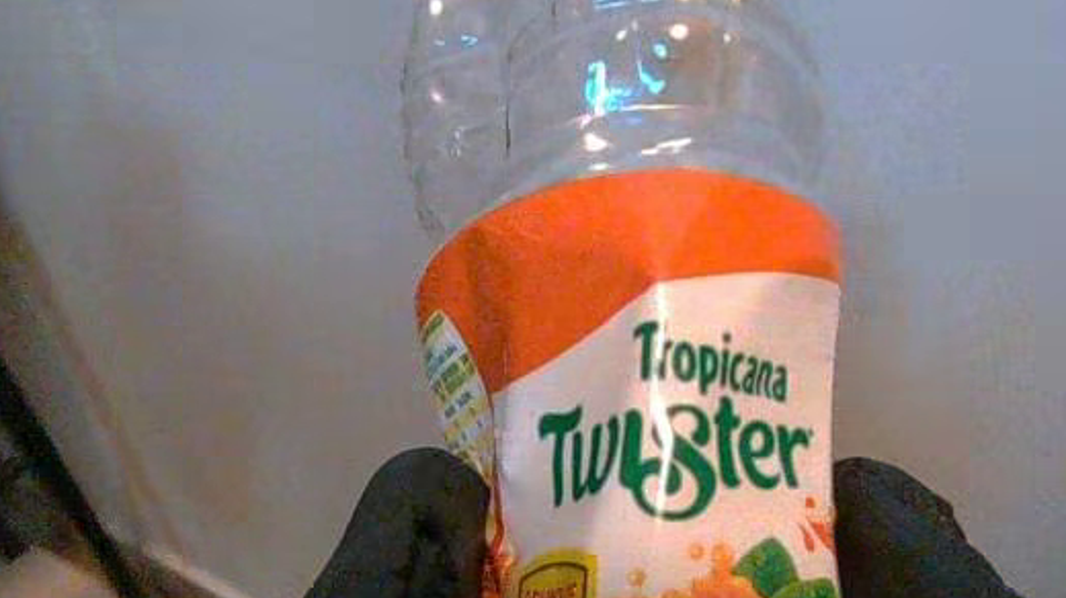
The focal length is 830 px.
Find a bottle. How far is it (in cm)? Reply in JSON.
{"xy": [628, 295], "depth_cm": 7.7}
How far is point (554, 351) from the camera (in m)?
0.08
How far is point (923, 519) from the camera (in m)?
0.08
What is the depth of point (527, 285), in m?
0.08
